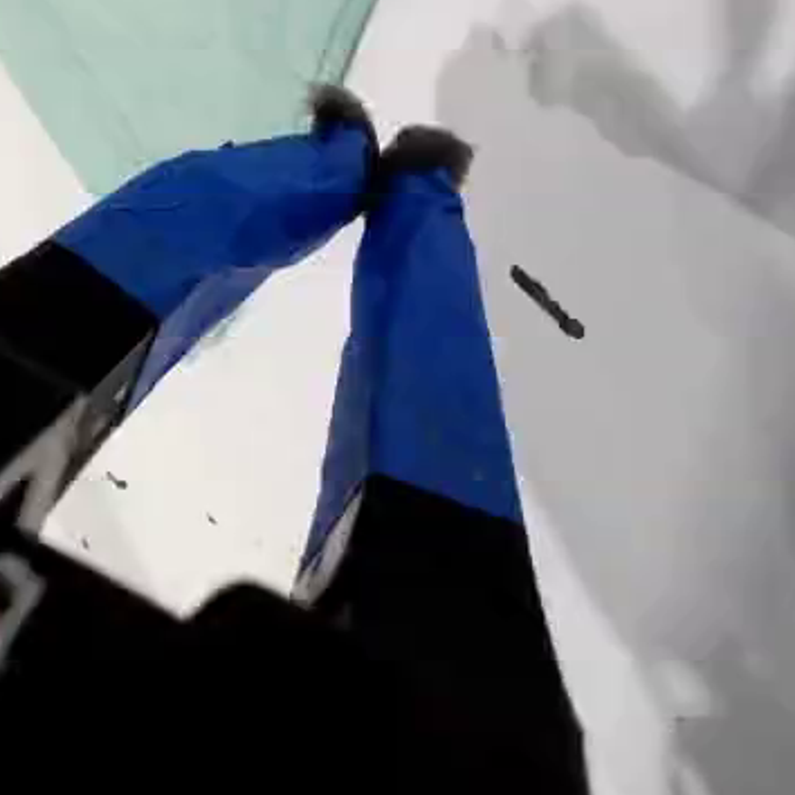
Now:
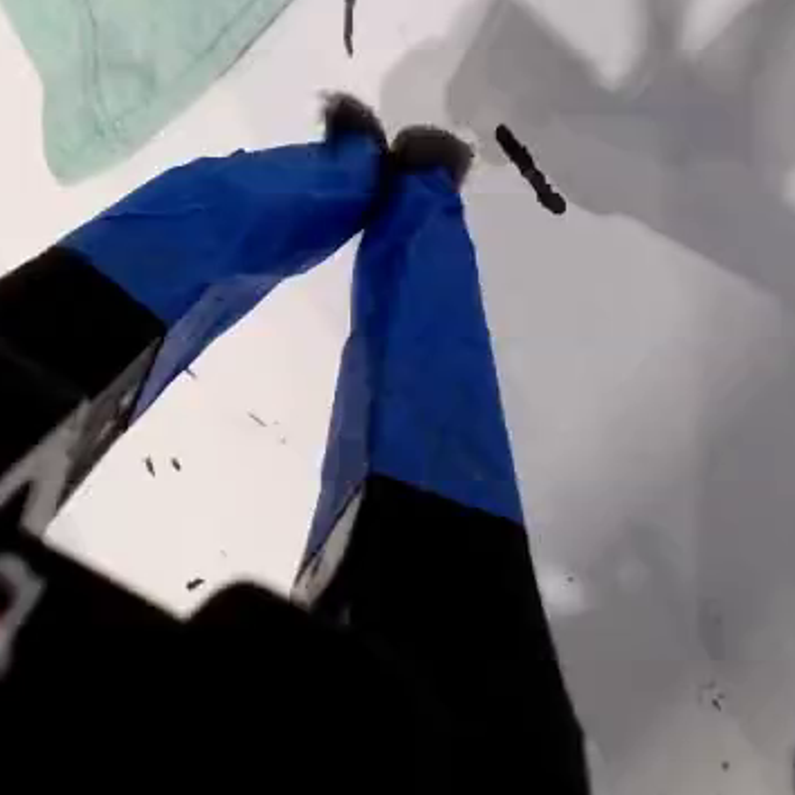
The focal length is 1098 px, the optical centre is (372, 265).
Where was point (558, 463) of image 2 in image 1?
[616, 590]
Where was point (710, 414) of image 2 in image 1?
[741, 506]
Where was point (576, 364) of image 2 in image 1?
[610, 482]
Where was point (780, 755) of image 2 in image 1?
out of view
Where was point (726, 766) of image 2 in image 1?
out of view
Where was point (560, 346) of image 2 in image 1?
[592, 467]
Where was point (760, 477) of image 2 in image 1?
out of view
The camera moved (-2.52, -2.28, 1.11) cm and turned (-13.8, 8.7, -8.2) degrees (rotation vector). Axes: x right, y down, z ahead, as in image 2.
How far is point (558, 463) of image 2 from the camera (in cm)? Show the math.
Match in image 1: (616, 590)
Lens distortion: small
With the camera's turn undone = (616, 590) rotated by (13.8, -8.7, 8.2) degrees = (411, 331)
Disparity in x = 411 - 558 = -147 px
Pixels from centre = 411 - 372 = 39 px
Depth = (focal length * move right - pixels from centre * move ahead) / disparity = (1098 * (-2.52) - 39 * 1.11) / (-147) = (-2766.96 - 43.29) / (-147) = -2810.25 / (-147) = 19.1 cm
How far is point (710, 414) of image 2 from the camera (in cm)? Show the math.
Match in image 1: (741, 506)
Lens distortion: small
With the camera's turn undone = (741, 506) rotated by (13.8, -8.7, 8.2) degrees = (539, 270)
Disparity in x = 539 - 710 = -171 px
Pixels from centre = 539 - 372 = 167 px
Depth = (focal length * move right - pixels from centre * move ahead) / disparity = (1098 * (-2.52) - 167 * 1.11) / (-171) = (-2766.96 - 185.37) / (-171) = -2952.33 / (-171) = 17.3 cm
